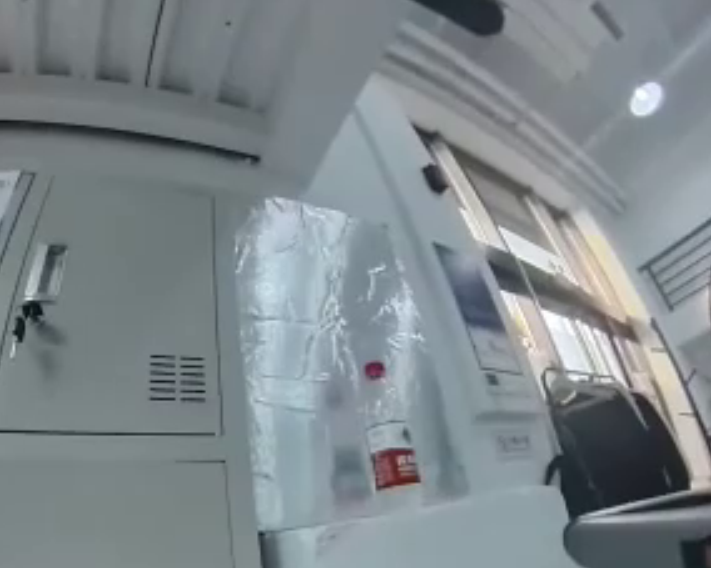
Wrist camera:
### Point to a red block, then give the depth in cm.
I can't tell, because I don't see any red block.

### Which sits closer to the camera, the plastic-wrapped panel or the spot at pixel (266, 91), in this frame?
The plastic-wrapped panel is the nearer one.

